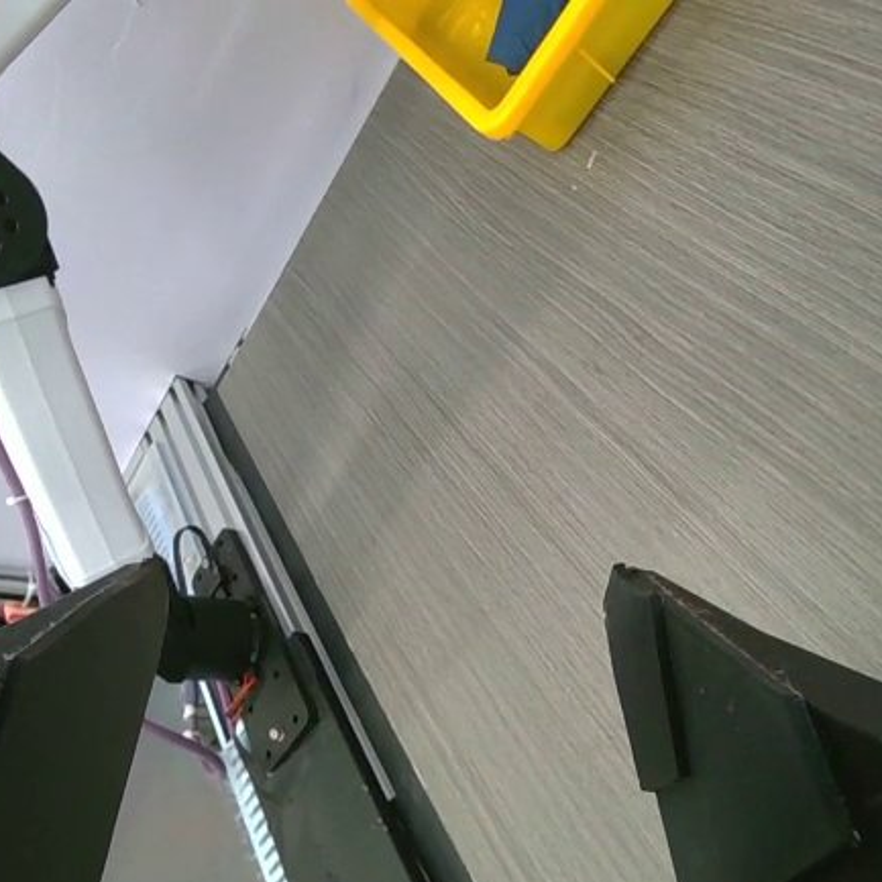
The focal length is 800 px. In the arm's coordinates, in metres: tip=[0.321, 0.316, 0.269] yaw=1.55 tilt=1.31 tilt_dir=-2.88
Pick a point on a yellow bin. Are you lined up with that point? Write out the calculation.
Yellow bin: at (534, 113)
Going straight down, the gripper lands at: (844, 671)
Error right in the picture ~ -0.094 m
Error up in the picture ~ 0.307 m
Picture right, in the arm's axes = (cos(yaw), sin(yaw)) = (cos(1.55), sin(1.55)) = (0.021, 1.000)
Picture up, in the arm's axes = (-sin(yaw), cos(yaw)) = (-1.000, 0.021)
Move = error right * picture right + error up * picture up = -0.094 * (0.021, 1.000) + 0.307 * (-1.000, 0.021) = (-0.309, -0.088) m
New position = tip + move = (0.321, 0.316) + (-0.309, -0.088) = (0.012, 0.228) m
Length of the move = sqrt((-0.309)**2 + (-0.088)**2) = 0.321 m
Lined up (within 0.02 m)? 0.321 >= 0.02, so no
